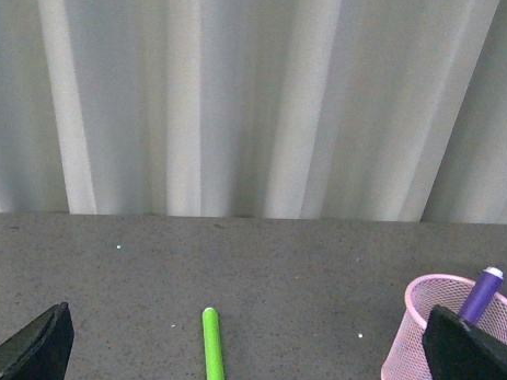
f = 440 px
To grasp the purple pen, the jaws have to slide right.
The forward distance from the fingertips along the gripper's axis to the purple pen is 21.0 cm.
